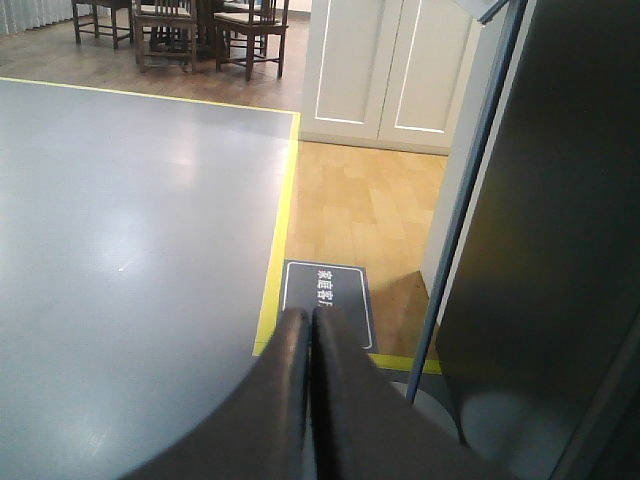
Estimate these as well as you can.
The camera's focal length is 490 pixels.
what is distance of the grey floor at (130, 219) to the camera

200 centimeters

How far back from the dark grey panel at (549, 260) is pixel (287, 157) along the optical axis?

189 centimeters

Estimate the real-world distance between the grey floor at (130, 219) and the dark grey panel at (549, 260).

162 centimeters

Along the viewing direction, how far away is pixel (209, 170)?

250 centimeters

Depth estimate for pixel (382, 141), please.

319 centimeters

